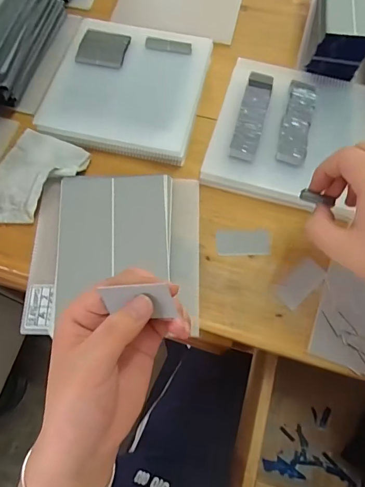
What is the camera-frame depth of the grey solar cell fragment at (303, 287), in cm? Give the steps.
Edge pixels: (280, 302), (319, 265)
Physical size across the line of sight ≈ 5.0 cm
Apparent size = sqrt((319 - 280)^2 + (302 - 265)^2) = 54 px
Focal length ≈ 360 px
Distance from the camera = focal length * physical size / apparent size = 360 * 5.0 / 54 = 33.3 cm
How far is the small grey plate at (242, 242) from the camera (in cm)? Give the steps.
Edge pixels: (215, 242), (270, 242)
Physical size across the line of sight ≈ 5.4 cm
Apparent size = 270 - 215 = 55 px
Distance from the camera = focal length * physical size / apparent size = 360 * 5.4 / 55 = 35.3 cm
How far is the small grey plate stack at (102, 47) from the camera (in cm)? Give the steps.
Edge pixels: (78, 45), (125, 53)
Physical size across the line of sight ≈ 5.3 cm
Apparent size = sqrt((125 - 78)^2 + (53 - 45)^2) = 48 px
Distance from the camera = focal length * physical size / apparent size = 360 * 5.3 / 48 = 39.8 cm
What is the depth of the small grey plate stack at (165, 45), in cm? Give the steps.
Edge pixels: (145, 42), (191, 49)
Physical size across the line of sight ≈ 5.4 cm
Apparent size = sqrt((191 - 145)^2 + (49 - 42)^2) = 47 px
Distance from the camera = focal length * physical size / apparent size = 360 * 5.4 / 47 = 41.4 cm
